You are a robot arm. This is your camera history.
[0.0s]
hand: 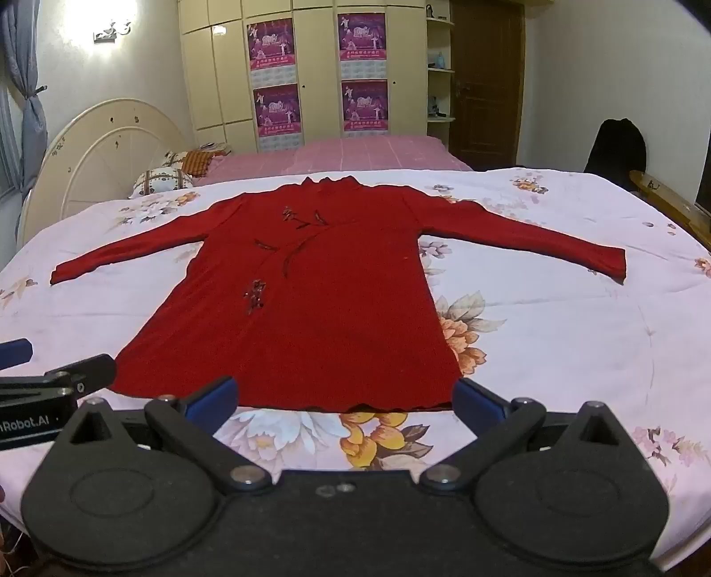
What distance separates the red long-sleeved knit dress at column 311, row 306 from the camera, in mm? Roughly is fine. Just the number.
376
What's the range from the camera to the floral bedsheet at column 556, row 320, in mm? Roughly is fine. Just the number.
337
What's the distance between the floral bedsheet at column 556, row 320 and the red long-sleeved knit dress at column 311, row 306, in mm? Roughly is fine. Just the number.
290
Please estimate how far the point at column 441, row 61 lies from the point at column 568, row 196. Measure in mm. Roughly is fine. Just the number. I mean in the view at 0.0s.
2807
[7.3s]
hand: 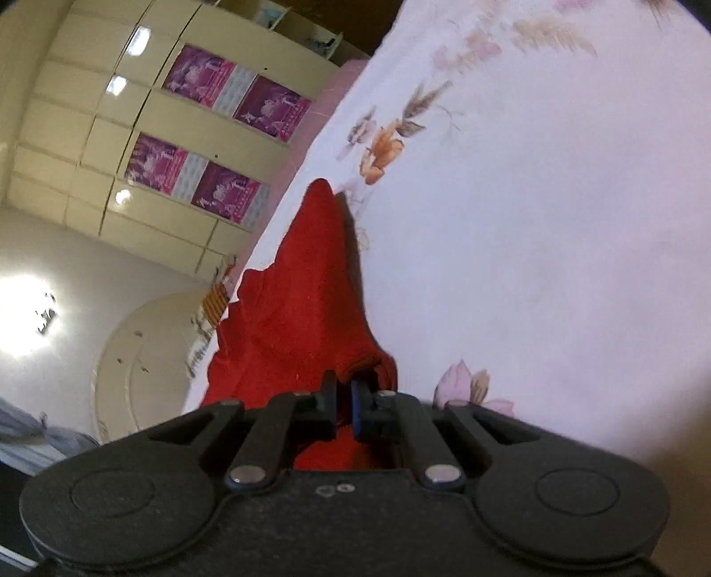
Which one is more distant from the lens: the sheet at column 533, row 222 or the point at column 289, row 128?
point at column 289, row 128
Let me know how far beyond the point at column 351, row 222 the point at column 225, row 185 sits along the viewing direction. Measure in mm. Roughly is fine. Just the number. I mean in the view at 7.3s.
2105
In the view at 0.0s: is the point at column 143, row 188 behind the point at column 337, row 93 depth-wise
No.
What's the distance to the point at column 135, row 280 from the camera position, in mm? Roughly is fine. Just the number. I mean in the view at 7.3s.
2139
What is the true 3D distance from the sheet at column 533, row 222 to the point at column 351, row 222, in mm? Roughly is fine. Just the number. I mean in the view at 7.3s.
133
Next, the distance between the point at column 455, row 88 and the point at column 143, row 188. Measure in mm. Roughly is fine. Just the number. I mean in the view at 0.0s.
2915
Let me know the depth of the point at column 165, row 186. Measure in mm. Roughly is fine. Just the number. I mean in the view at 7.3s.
2156
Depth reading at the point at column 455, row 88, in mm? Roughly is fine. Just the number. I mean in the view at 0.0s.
2669
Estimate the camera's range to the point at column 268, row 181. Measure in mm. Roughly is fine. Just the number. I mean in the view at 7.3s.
2414
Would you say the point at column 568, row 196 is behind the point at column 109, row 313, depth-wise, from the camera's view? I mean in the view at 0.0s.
Yes.
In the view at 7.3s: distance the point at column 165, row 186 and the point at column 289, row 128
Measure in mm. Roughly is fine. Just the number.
1061
